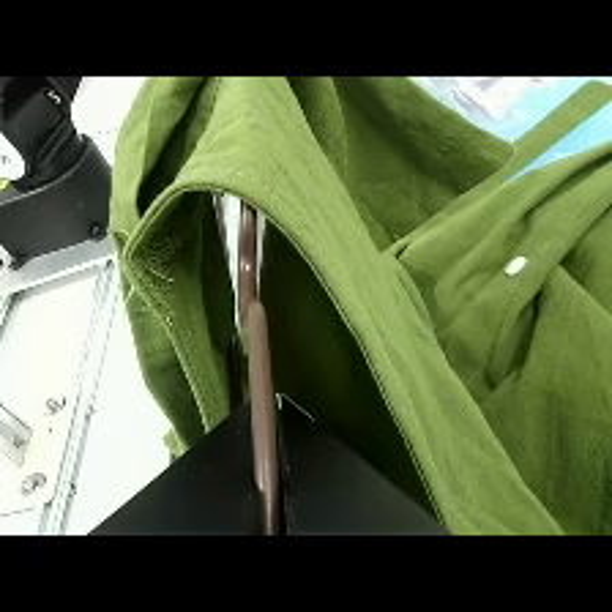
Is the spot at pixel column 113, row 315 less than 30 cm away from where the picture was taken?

no

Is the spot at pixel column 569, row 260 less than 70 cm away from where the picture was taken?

yes

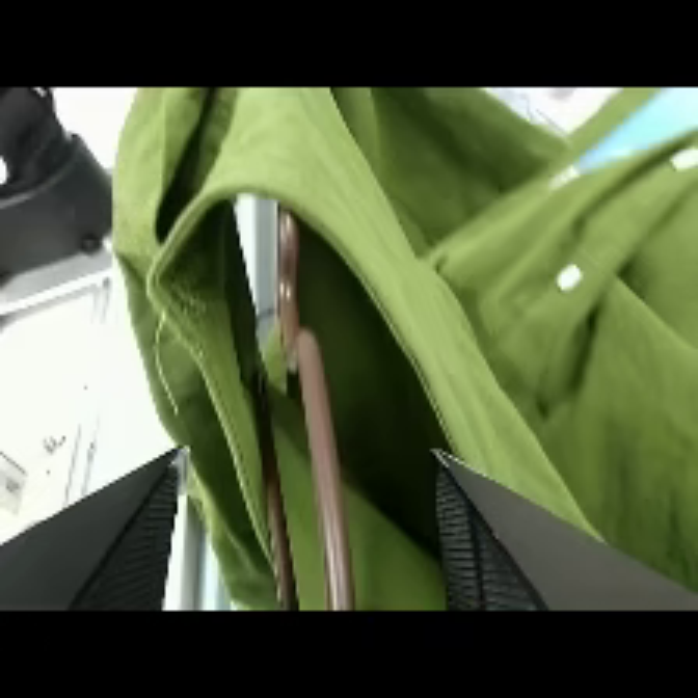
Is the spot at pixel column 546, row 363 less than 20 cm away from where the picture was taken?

no

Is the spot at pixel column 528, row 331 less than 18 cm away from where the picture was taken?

no

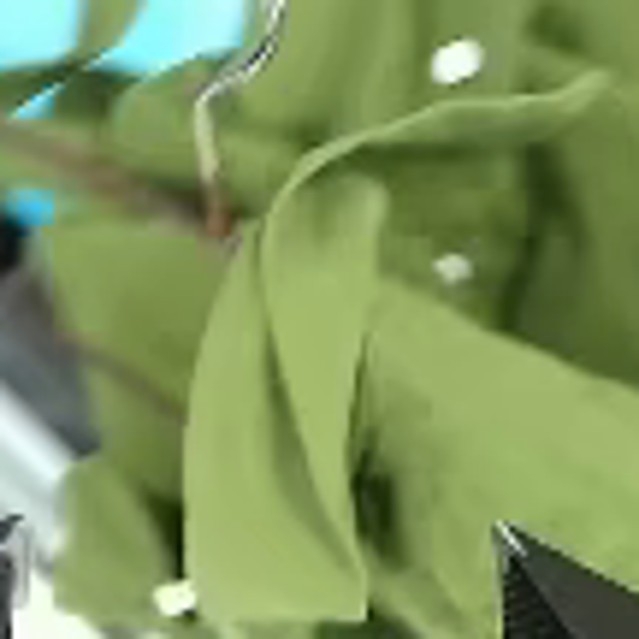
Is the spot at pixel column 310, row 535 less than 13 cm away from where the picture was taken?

no

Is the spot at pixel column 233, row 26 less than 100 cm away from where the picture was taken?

yes

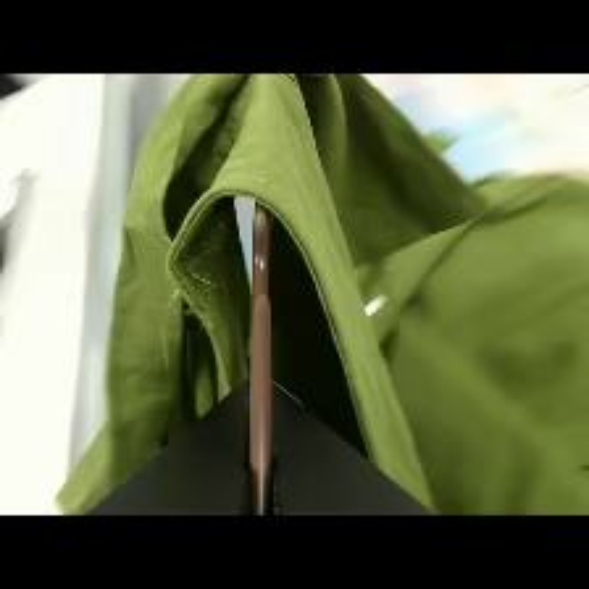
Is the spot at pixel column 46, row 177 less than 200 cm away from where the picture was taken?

yes

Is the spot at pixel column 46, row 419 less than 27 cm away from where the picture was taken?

no

